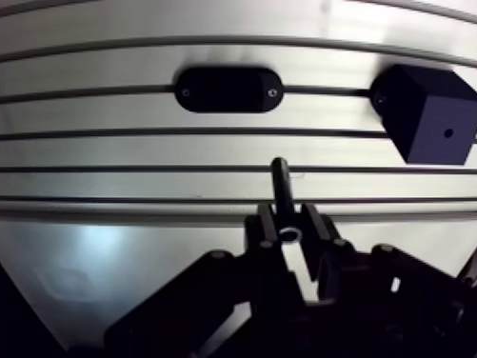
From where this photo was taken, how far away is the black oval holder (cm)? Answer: 32.9
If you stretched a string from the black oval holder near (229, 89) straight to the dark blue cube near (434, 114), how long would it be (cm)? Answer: 18.9
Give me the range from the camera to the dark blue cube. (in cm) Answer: 28.0
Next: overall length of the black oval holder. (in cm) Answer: 10.5
